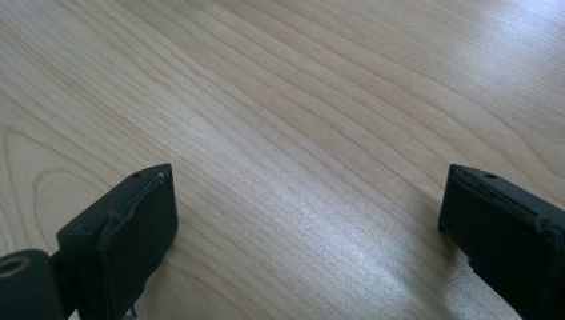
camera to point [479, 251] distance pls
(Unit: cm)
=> I'd say 7.2 cm.
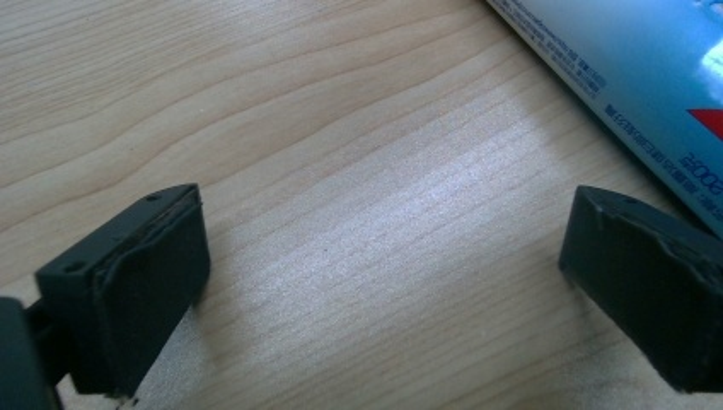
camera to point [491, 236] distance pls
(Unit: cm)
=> I'd say 10.4 cm.
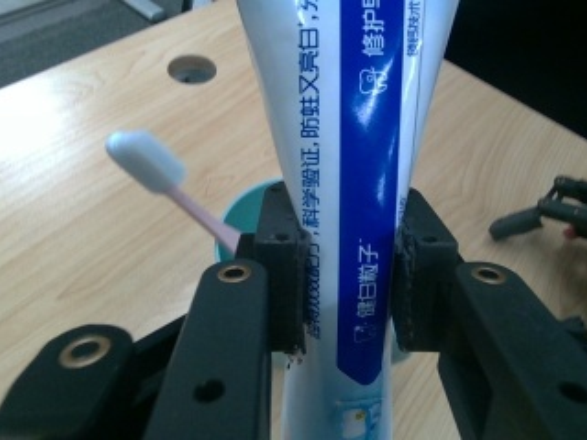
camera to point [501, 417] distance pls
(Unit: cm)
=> I'd say 5.6 cm.
